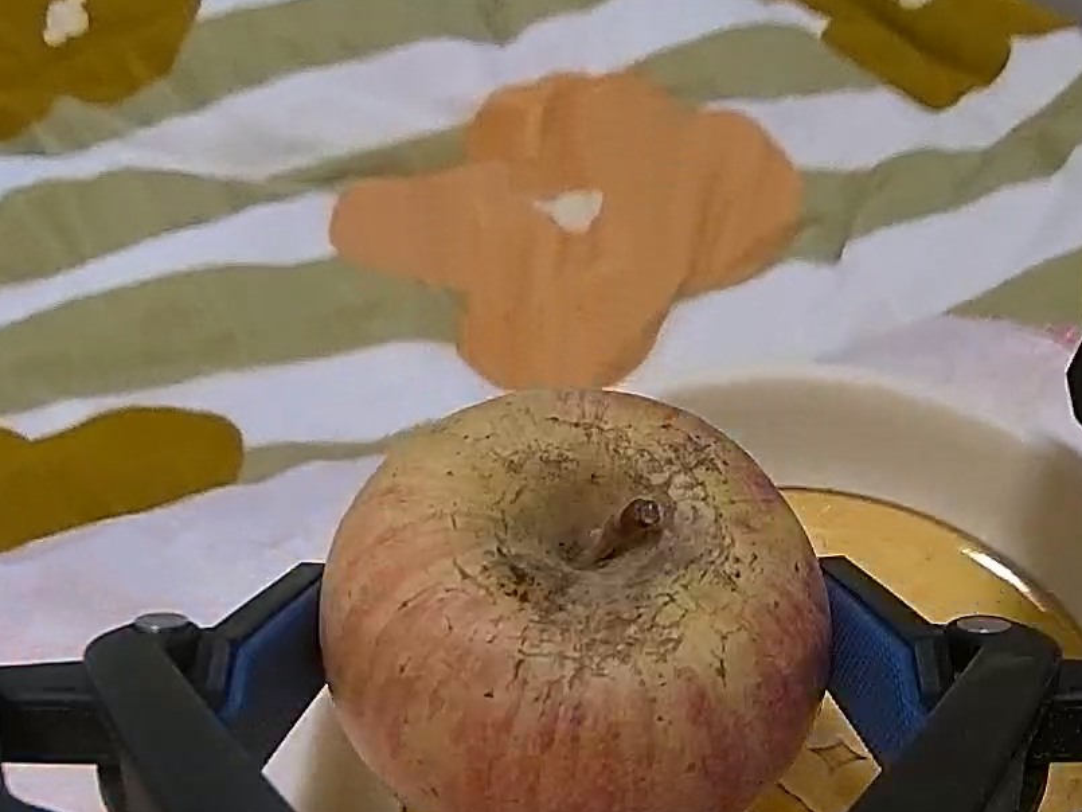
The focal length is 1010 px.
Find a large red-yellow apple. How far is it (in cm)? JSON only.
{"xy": [573, 604], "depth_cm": 11.4}
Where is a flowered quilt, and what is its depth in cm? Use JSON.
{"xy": [139, 203], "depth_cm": 60.7}
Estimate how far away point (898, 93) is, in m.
0.670
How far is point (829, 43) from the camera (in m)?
0.711
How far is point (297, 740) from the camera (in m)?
0.173
